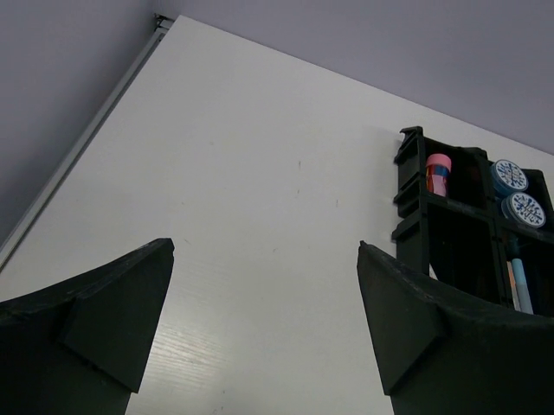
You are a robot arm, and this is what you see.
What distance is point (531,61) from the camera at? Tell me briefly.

604 mm from the camera.

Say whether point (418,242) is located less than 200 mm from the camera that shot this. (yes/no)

No.

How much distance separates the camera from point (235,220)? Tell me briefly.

Maybe 472 mm.

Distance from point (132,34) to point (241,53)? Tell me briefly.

It's about 195 mm.

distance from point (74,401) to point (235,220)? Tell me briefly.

That's roughly 392 mm.

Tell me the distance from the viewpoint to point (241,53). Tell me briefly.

648 mm.

